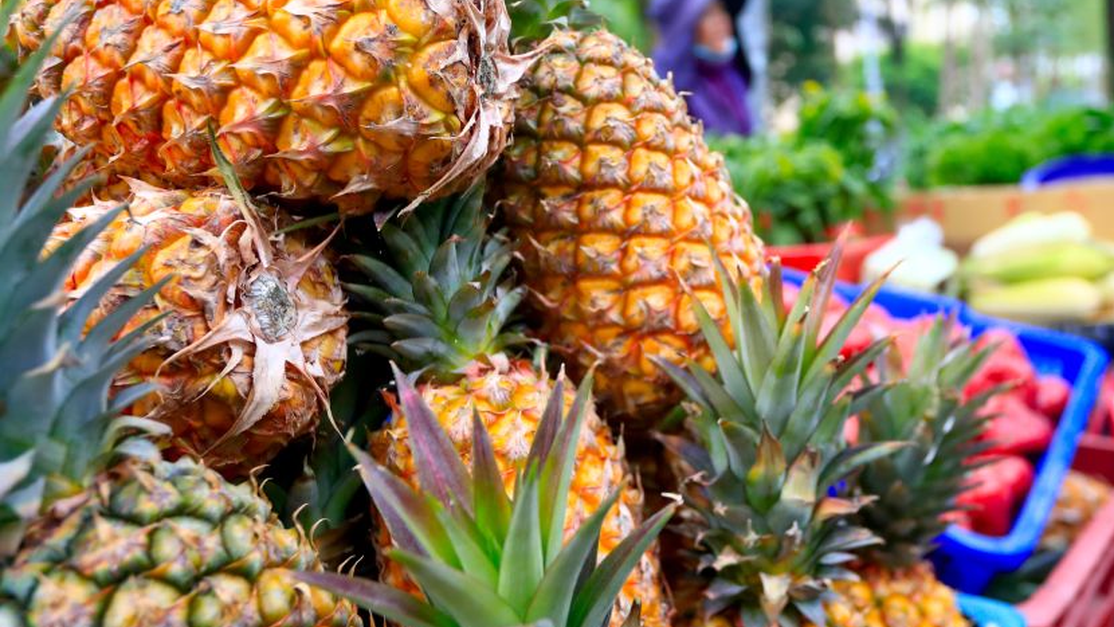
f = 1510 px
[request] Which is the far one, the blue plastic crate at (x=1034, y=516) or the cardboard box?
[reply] cardboard box
